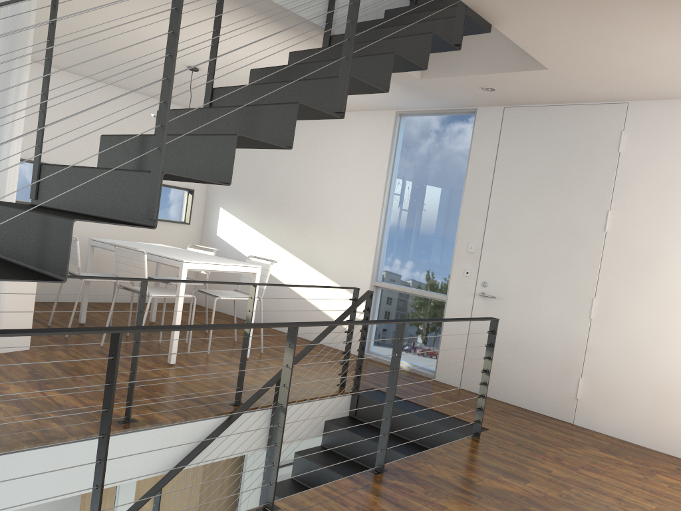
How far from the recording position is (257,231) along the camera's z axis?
247 inches

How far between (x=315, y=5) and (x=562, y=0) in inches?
53.1

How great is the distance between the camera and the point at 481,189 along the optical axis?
4574 mm

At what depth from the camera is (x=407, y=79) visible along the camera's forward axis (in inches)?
163

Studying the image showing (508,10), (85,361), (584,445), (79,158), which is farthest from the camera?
(79,158)

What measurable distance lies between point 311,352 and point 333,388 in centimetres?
109

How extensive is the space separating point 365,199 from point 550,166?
1700 millimetres

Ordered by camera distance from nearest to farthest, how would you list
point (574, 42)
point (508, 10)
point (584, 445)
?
point (508, 10), point (574, 42), point (584, 445)

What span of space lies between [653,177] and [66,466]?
3.72 m

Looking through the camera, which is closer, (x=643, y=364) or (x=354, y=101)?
(x=643, y=364)

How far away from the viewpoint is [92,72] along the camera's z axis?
17.8 ft

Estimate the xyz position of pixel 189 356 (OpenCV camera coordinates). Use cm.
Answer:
(-112, 64, 436)

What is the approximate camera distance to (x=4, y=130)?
9.27 feet

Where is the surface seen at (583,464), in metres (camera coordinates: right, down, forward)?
(1.33, 1.06, 3.23)

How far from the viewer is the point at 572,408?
13.3 ft

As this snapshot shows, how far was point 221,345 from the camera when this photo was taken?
16.1 feet

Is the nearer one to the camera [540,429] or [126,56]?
[540,429]

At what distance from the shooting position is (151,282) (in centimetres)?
654

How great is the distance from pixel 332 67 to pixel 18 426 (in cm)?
214

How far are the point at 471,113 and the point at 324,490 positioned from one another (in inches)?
132

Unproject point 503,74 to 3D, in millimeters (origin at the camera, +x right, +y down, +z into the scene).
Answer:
(1028, -1240, 3729)

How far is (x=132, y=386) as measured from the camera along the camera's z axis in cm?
287

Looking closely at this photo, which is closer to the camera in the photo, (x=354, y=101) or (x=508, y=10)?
(x=508, y=10)
